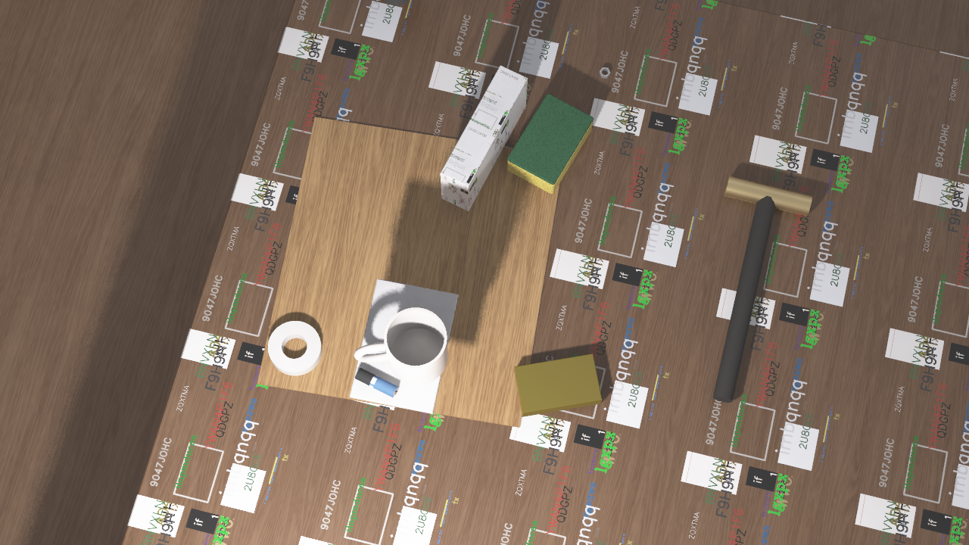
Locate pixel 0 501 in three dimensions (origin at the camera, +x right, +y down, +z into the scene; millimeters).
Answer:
(-790, 374, 2600)

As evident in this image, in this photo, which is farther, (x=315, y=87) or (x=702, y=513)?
(x=315, y=87)

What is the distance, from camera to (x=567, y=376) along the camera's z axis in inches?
78.12

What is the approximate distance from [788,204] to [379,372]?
1.938 ft

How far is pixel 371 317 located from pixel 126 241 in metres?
0.992

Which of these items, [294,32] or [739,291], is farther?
[294,32]

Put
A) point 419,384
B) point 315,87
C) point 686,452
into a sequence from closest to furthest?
point 419,384
point 686,452
point 315,87

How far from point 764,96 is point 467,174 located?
434mm

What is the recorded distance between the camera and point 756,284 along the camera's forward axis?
2.030 meters

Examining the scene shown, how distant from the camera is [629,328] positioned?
6.668ft

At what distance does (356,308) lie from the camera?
6.680ft

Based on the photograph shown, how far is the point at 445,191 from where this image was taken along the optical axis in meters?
2.049

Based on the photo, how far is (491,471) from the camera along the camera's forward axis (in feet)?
6.484

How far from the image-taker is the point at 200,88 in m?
2.822

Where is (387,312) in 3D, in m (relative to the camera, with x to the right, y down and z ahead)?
(-0.115, 0.047, 1.878)

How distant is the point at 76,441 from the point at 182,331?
0.819 ft

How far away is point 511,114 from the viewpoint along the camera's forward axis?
204.3 cm
